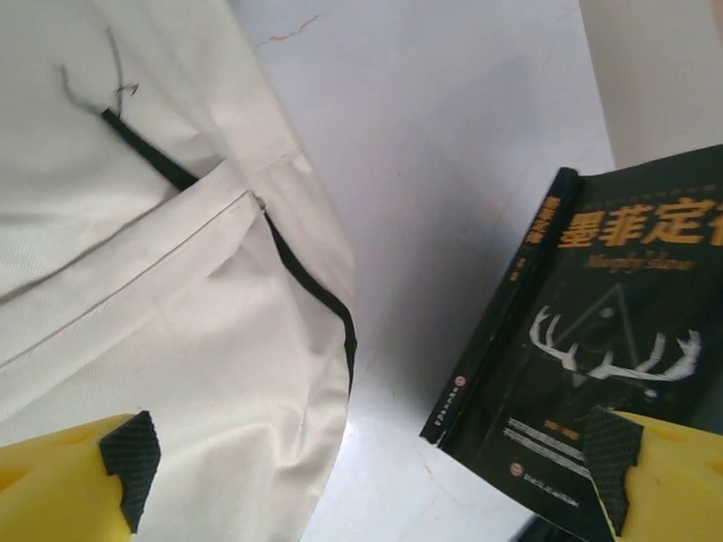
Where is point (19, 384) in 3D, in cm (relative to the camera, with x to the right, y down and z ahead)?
(-13.5, 4.5, 17.3)

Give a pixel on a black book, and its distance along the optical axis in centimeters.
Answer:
(599, 340), 22.6 centimeters

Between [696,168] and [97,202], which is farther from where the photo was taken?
[696,168]

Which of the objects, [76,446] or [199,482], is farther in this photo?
[199,482]

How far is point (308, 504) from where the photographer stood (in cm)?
26.4

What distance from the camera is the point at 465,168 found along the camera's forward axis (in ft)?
1.351

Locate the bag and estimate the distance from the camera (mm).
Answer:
(137, 283), 196 mm

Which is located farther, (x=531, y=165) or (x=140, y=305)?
(x=531, y=165)

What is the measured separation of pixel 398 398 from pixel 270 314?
6.27 inches

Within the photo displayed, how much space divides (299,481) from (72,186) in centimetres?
19.4

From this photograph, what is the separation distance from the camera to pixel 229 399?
226mm

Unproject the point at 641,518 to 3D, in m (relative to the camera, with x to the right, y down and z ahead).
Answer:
(0.049, 0.044, 0.077)

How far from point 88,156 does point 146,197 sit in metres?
0.027

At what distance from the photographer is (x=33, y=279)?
0.178 meters

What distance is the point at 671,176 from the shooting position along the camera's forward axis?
0.795ft

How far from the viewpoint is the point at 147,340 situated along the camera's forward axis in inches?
8.00

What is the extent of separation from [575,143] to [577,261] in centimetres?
32.5

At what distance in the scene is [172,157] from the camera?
212mm

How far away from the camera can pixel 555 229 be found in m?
0.285
